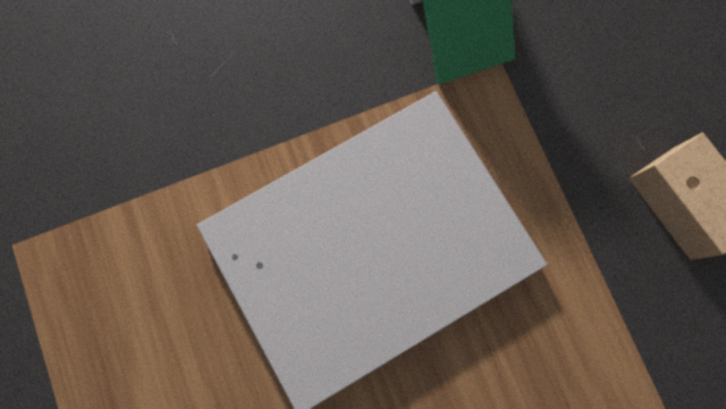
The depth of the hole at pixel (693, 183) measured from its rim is 4 mm.
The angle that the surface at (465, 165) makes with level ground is 0°.
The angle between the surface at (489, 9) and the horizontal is 47°.
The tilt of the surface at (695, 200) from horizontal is 0°.
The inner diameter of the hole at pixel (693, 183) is 10 mm.
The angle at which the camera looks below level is 79°.
